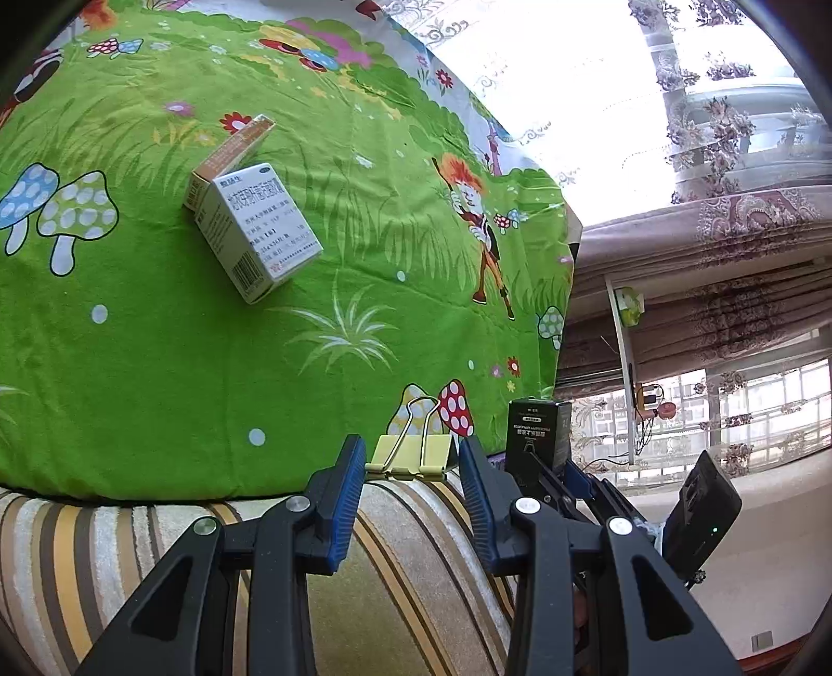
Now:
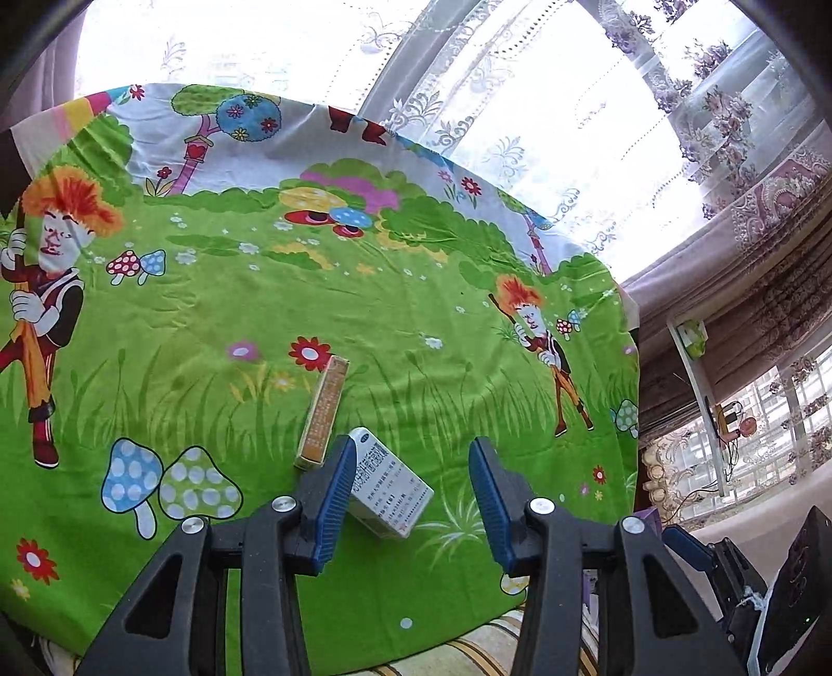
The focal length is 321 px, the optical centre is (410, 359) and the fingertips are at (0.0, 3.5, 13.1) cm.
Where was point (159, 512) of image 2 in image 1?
[32, 229]
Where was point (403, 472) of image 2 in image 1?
[294, 215]
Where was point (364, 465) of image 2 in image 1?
[254, 190]
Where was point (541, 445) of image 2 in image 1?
[455, 299]
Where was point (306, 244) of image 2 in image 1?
[270, 60]
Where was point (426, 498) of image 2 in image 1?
[311, 250]
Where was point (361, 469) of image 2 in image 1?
[249, 192]
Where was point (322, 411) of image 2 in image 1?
[232, 145]
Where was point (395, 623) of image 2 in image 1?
[242, 432]
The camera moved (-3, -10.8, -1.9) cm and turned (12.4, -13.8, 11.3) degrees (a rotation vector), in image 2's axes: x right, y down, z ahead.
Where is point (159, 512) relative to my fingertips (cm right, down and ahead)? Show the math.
Match in image 1: (32, 229)
Lens distortion: too large to triangulate
Estimated depth ≈ 13.8 cm
Right of the camera ≈ -15.8 cm
Down from the camera ≈ 9.6 cm
Offset = (right, down, depth) - fingertips = (-15.8, 9.6, 13.8) - (0.0, 3.5, 13.1) = (-15.8, 6.1, 0.7) cm
Between the fingers? no
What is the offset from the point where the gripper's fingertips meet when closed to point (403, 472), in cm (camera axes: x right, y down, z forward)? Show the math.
Match in image 1: (294, 215)
Lens distortion: too large to triangulate
Estimated depth ≈ 20.1 cm
Right of the camera ≈ -0.4 cm
Down from the camera ≈ 7.4 cm
Offset = (right, down, depth) - fingertips = (-0.4, 7.4, 20.1) - (0.0, 3.5, 13.1) = (-0.4, 3.9, 7.0) cm
Between the fingers? no
